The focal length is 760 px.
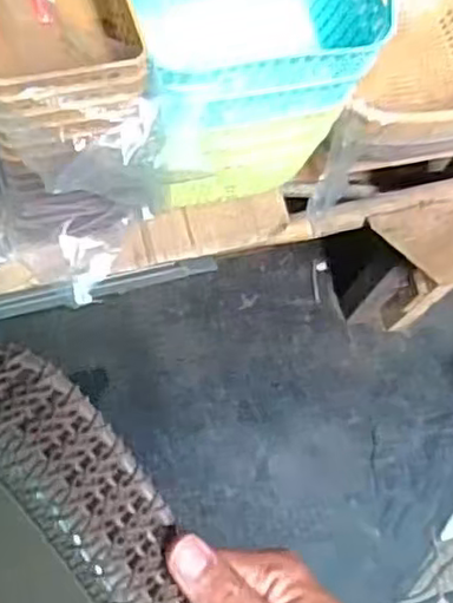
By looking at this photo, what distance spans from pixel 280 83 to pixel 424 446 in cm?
94.6

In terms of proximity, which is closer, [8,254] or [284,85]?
[284,85]

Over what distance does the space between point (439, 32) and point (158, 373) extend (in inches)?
30.84

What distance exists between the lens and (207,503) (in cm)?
137.5

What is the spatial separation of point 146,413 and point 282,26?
804 millimetres

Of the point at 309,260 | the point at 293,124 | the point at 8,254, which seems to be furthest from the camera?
the point at 309,260

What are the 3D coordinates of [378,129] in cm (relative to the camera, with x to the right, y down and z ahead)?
(16.5, -19.0, 88.4)

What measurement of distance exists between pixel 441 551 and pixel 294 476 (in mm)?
289

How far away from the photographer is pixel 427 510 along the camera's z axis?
1436 millimetres

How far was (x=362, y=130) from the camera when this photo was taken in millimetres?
884

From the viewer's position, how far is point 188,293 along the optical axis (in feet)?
5.030

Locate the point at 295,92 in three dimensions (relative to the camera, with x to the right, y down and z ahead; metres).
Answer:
(0.063, -0.196, 0.744)

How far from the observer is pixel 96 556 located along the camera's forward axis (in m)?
0.296

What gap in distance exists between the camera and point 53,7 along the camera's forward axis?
71.6 cm

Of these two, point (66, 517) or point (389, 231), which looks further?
point (389, 231)

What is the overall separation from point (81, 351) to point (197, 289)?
0.262m

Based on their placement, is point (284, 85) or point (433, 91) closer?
point (284, 85)

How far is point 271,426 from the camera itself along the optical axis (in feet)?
4.805

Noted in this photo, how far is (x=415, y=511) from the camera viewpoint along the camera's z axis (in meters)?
1.430

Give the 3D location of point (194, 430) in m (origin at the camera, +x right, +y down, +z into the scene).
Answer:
(-0.063, 0.242, 1.424)

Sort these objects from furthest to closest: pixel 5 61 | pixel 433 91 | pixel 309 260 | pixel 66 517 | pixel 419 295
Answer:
pixel 309 260, pixel 419 295, pixel 433 91, pixel 5 61, pixel 66 517

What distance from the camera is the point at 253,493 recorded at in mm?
1407

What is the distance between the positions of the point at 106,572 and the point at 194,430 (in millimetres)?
1135
